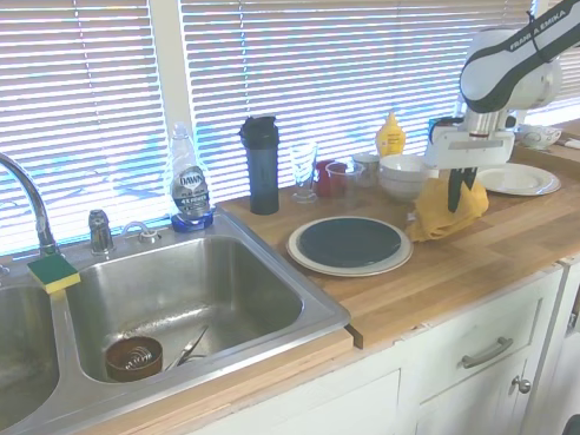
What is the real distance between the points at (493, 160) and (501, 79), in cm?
26.7
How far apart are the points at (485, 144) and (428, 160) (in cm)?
12.9
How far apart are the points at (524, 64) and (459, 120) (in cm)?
20.8
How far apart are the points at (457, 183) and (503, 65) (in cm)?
28.4
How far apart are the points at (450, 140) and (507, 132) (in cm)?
12.8
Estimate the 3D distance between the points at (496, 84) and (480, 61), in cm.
4.7
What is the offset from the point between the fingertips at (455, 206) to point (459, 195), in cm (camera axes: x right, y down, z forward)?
-0.2, -2.3, -2.5
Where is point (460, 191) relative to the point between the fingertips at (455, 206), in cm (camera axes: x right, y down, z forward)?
0.0, -3.0, -2.8
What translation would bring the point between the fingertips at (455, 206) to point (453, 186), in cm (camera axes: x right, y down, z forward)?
-1.4, -4.0, -2.5
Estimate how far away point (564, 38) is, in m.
0.64
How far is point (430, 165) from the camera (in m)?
0.89
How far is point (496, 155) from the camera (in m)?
0.94
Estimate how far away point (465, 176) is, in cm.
94.0
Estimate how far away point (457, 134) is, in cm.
88.0
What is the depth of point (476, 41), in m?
0.83
